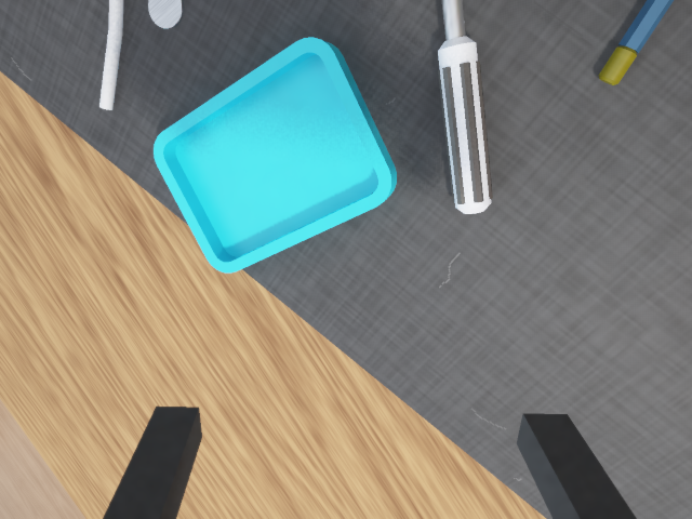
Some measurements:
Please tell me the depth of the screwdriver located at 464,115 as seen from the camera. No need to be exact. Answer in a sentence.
The distance from the camera to the screwdriver located at 464,115 comes out to 20 cm.
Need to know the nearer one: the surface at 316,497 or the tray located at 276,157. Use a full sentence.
Of the surface at 316,497 and the tray located at 276,157, the one in front from the camera's view is the tray located at 276,157.
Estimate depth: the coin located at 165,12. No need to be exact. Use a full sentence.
Looking through the camera, the coin located at 165,12 is about 23 cm away.
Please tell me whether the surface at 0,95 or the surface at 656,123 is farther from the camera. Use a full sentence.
In terms of distance to the camera, between the surface at 0,95 and the surface at 656,123 the larger belongs to the surface at 0,95.
